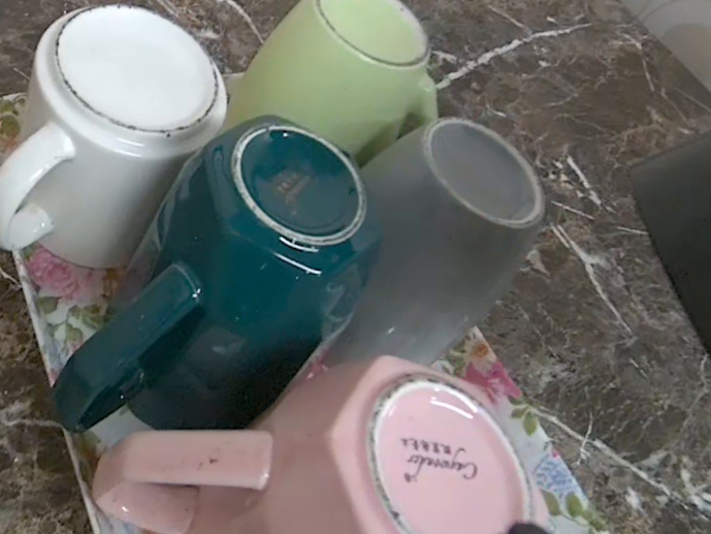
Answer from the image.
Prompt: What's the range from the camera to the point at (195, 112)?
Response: 27 cm, roughly.

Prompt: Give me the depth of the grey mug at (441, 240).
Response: The camera is 28 cm from the grey mug at (441, 240).

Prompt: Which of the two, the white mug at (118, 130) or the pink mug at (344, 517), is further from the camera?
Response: That's the white mug.

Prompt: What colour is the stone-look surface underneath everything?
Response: It is dark brown with white veins.

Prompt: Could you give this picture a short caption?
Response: Colourful upside-down cups on a floral tray

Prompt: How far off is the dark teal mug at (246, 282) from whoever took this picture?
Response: 22 cm, roughly.

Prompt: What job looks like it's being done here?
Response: Arranging or drying upturned mugs on a tray

